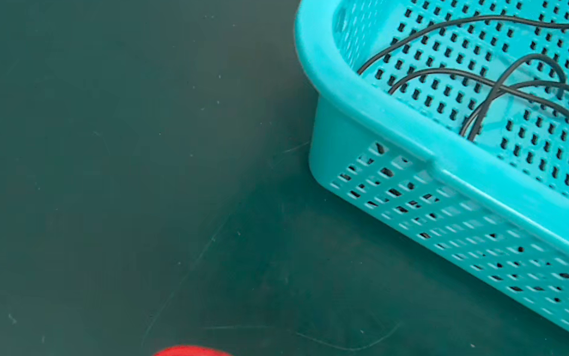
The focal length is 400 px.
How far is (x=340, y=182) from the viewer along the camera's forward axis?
0.740 feet

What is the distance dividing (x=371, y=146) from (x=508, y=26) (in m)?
0.23

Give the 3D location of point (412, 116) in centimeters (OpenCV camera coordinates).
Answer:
(3.9, -1.7, 14.3)

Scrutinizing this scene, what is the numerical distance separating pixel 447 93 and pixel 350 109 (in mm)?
191

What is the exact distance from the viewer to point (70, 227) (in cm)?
19.6

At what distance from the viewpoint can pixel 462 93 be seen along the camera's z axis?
0.31 meters

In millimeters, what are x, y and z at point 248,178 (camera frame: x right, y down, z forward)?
(-22, 1, 238)

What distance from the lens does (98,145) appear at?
22.0 centimetres

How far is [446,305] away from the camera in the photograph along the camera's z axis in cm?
23.9

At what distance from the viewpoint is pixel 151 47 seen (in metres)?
0.26

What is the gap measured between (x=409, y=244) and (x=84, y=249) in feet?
0.60

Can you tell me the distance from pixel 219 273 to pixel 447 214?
0.365 feet

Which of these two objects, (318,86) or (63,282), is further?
(63,282)

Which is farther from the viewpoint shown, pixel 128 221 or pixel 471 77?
pixel 471 77

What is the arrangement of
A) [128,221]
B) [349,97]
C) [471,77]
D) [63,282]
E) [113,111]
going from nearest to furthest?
[349,97]
[63,282]
[128,221]
[113,111]
[471,77]

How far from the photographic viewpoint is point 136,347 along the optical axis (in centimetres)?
18.2

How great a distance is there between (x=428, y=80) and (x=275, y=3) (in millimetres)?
114

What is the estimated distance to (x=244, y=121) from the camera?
25.3 cm

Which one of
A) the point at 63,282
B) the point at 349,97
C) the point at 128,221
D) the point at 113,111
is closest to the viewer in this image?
the point at 349,97

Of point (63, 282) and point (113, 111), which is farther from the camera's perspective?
point (113, 111)

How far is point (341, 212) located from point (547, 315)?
119mm

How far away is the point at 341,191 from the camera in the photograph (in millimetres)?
235

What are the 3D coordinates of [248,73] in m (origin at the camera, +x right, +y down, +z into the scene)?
(-0.025, -0.061, 0.268)
